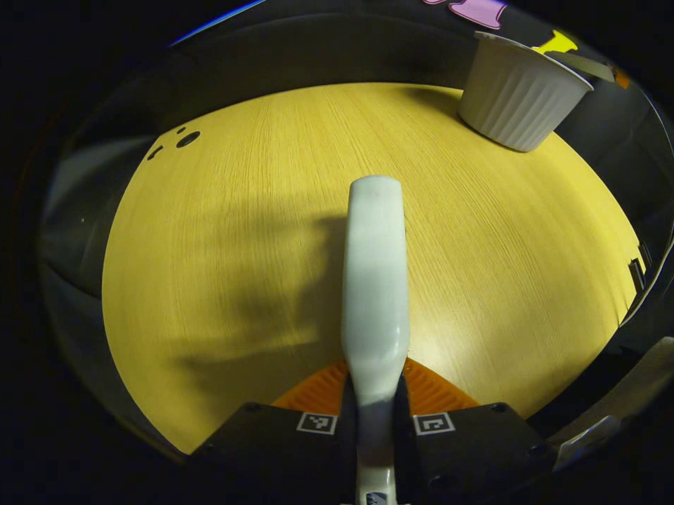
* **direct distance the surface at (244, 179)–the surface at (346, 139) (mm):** 132
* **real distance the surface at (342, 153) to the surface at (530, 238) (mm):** 244
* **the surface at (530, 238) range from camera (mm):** 183
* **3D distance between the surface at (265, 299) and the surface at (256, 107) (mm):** 360
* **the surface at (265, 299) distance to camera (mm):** 171
